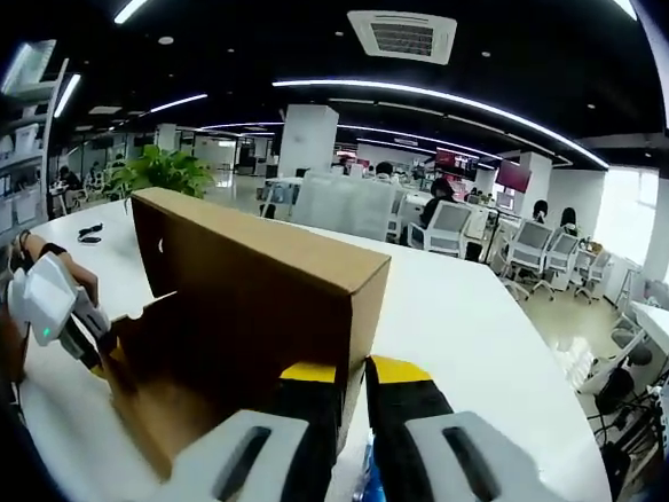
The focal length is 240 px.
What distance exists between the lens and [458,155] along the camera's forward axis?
2.78m

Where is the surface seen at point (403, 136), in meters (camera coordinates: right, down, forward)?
(1.508, -2.516, 4.748)

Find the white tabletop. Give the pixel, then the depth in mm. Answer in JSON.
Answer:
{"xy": [465, 312], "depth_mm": 526}

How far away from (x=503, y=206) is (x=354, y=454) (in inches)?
141.42

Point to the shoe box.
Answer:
(253, 300)

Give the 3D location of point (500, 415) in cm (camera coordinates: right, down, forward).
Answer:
(24.8, 25.4, 23.7)

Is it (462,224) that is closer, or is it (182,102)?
(462,224)

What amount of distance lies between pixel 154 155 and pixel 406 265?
0.88 meters

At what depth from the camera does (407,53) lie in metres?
1.91

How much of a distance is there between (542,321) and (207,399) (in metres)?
2.98

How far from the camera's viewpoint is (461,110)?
3.64m

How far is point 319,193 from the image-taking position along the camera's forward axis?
1.14 m

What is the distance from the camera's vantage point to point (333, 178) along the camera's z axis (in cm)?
112.0

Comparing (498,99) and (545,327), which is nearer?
(545,327)

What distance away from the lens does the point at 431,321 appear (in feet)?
1.59

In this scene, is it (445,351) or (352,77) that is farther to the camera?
(352,77)

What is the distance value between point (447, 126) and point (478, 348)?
5.65 metres

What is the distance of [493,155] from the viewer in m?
4.61

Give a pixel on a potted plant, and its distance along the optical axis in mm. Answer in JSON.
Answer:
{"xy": [163, 172], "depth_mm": 556}

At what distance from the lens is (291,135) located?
5.26m
